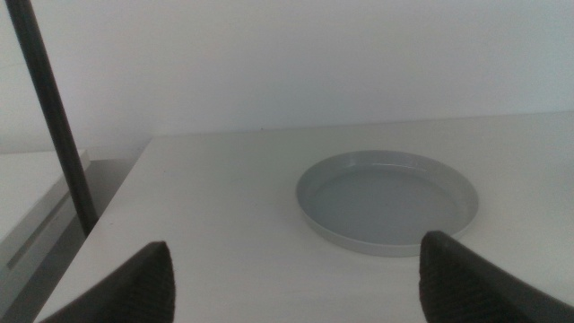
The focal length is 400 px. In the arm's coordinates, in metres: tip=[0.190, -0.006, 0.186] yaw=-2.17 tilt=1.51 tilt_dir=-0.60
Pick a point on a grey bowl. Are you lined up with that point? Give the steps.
Grey bowl: pixel (387, 199)
Going straight down, the gripper lands: below the picture
Offset right in the picture ≈ 0.102 m
Offset up in the picture ≈ 0.290 m
Picture right, in the arm's axes = (cos(yaw), sin(yaw)) = (cos(-2.17), sin(-2.17)) = (-0.564, -0.826)
Picture up, in the arm's axes = (-sin(yaw), cos(yaw)) = (0.826, -0.564)
Move = offset right × picture right + offset up × picture up = 0.102 × (-0.564, -0.826) + 0.290 × (0.826, -0.564) = (0.182, -0.248) m
Target = tip + move = (0.190, -0.006) + (0.182, -0.248) = (0.372, -0.254) m
Length of the move = √(0.182² + (-0.248)²) = 0.308 m
Lined up (within 0.02 m)? 0.308 ≥ 0.02, so no
